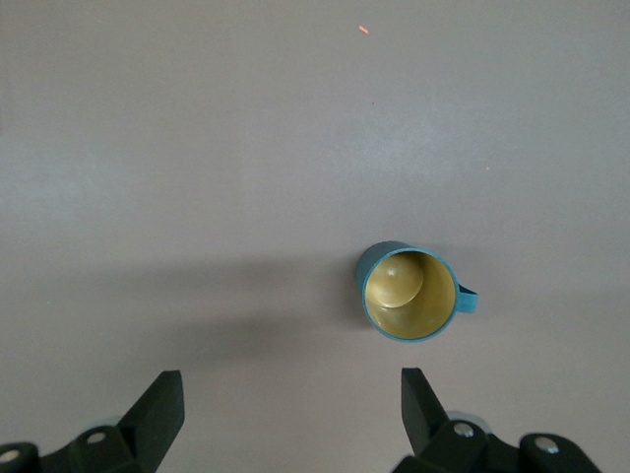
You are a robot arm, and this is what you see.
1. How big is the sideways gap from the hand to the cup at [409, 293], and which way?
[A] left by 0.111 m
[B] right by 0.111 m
B
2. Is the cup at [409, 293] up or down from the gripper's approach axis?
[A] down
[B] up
A
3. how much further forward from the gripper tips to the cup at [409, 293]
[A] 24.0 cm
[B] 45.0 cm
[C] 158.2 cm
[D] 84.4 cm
A
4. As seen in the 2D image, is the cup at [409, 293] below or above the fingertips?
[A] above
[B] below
A
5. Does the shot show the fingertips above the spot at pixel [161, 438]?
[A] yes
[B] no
A
